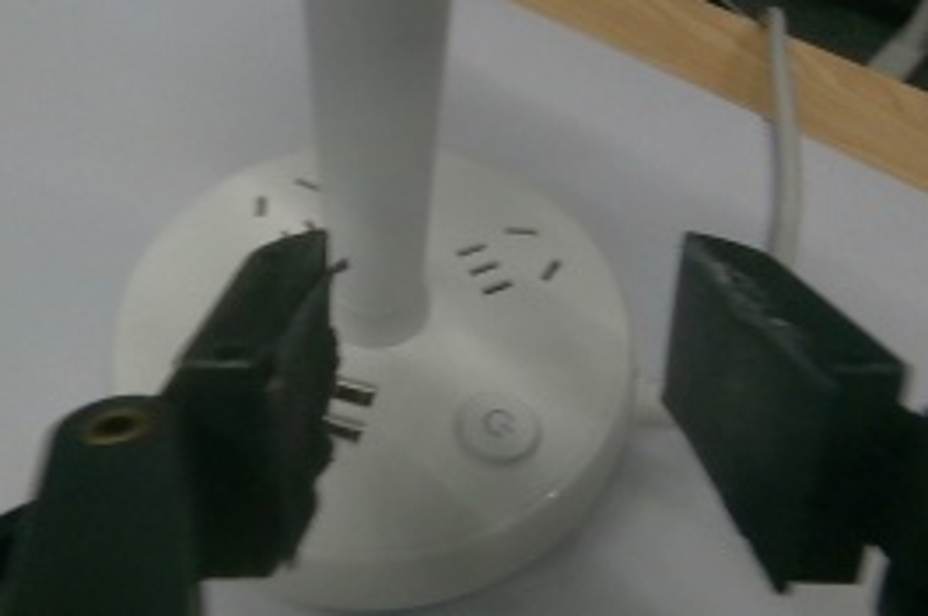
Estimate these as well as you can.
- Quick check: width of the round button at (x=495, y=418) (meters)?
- 0.015 metres
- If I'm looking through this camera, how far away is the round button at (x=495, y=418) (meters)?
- 0.152 metres
